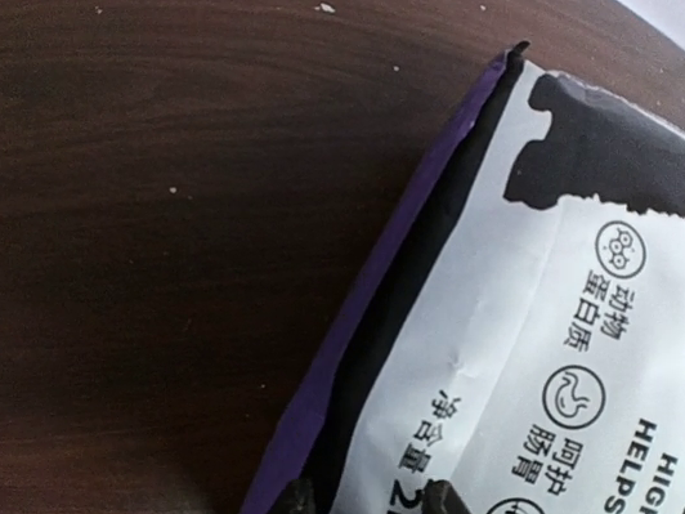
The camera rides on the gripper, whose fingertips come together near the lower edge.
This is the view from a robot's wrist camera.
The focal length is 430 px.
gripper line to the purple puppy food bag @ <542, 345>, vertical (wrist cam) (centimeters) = up by 2.8
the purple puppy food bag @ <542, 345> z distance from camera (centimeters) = 10.2
